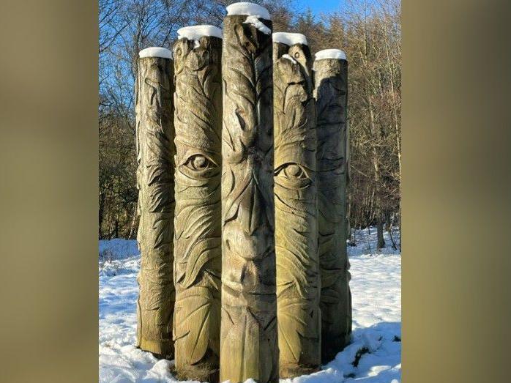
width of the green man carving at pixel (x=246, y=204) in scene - 0.3 metres
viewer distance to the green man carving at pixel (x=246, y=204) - 4.6 metres
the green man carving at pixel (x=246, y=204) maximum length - 2.5 metres
